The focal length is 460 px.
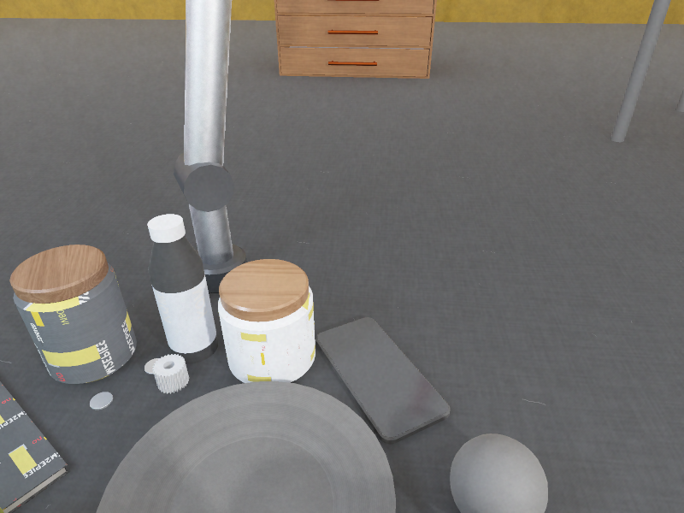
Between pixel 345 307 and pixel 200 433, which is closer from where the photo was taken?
pixel 200 433

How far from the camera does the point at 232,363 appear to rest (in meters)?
0.448

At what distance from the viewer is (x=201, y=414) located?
1.324 ft

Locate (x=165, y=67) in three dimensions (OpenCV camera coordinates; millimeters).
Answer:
(-669, -715, 1762)

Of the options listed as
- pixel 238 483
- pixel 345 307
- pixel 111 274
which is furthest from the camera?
pixel 345 307

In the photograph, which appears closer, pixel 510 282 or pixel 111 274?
pixel 111 274

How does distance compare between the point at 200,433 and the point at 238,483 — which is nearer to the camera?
the point at 238,483

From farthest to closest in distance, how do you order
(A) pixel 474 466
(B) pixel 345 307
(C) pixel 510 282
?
(C) pixel 510 282 → (B) pixel 345 307 → (A) pixel 474 466

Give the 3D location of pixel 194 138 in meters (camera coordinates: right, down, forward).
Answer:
(-0.155, -0.124, 0.489)

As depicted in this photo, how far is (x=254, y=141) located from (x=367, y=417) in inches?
31.05

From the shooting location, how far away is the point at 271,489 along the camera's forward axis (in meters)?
0.360

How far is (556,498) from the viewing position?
0.358 meters

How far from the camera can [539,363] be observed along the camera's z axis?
0.477 m

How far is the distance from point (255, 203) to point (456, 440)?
20.64 inches

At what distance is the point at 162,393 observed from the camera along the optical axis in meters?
0.445

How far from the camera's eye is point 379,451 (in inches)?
14.43

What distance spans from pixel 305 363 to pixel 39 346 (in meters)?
0.245

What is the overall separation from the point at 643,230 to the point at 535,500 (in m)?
0.561

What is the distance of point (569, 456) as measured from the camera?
0.388 meters

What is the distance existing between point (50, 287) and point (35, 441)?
12.9 centimetres

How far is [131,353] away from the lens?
1.565ft

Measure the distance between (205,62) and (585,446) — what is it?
1.616ft

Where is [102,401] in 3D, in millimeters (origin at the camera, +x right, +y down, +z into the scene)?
(-224, 136, 435)
